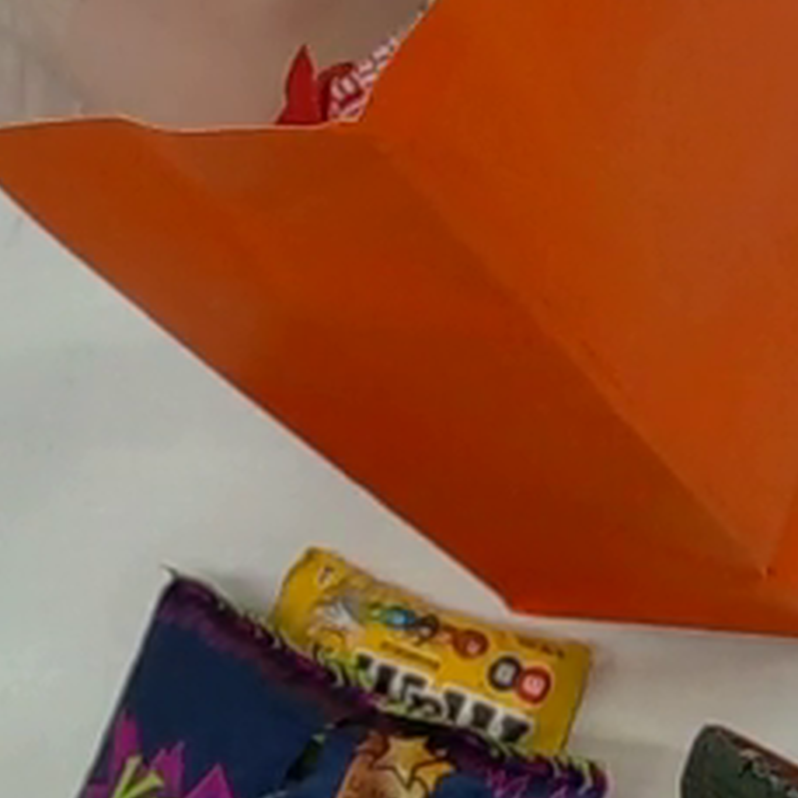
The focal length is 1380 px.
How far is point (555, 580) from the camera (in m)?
0.42
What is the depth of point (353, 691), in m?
0.45
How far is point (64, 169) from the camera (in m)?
0.27
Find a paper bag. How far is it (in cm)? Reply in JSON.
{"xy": [566, 297], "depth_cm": 26.7}
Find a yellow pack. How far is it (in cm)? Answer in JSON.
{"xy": [444, 663], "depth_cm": 45.2}
